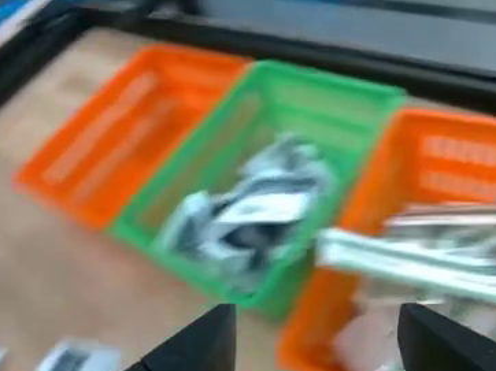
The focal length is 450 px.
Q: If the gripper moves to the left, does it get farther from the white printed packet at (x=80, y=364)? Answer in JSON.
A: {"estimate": false}
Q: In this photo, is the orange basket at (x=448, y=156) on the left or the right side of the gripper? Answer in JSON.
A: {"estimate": "right"}
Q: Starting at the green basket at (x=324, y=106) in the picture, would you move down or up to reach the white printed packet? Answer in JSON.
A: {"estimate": "down"}
